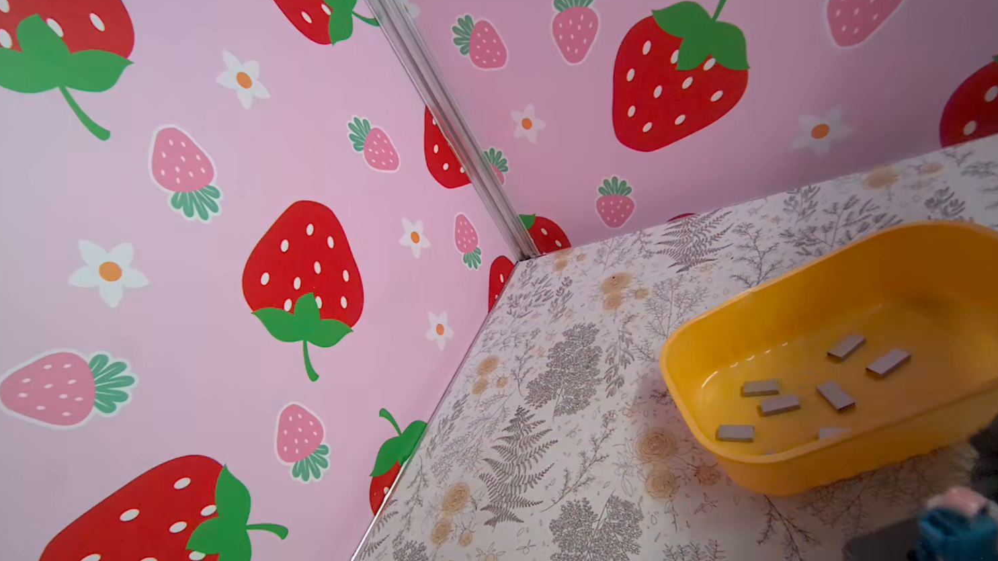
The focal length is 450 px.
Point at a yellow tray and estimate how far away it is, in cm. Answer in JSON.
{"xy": [948, 292], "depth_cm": 36.9}
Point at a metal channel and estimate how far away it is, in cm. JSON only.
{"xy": [433, 88], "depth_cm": 77.5}
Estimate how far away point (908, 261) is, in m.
0.383
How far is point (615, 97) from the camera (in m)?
0.666
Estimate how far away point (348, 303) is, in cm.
64.9
